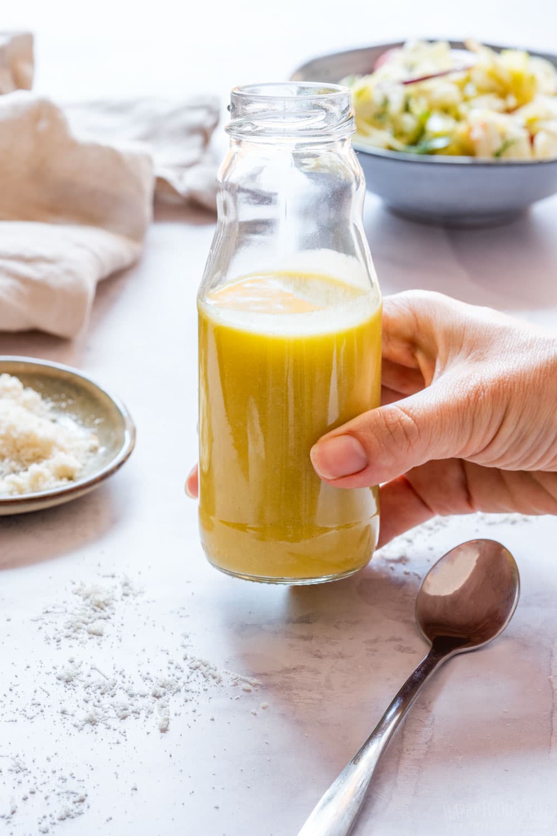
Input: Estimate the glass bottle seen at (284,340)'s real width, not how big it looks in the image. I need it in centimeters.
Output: 5.2 cm.
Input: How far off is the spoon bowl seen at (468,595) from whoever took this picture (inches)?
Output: 18.0 in.
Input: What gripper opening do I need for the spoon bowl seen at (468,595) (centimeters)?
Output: 3.0 cm.
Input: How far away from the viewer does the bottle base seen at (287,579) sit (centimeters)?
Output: 44.0 cm.
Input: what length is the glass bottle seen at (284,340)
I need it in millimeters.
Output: 147 mm.
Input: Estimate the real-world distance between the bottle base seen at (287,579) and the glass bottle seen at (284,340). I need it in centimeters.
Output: 7.6 cm.
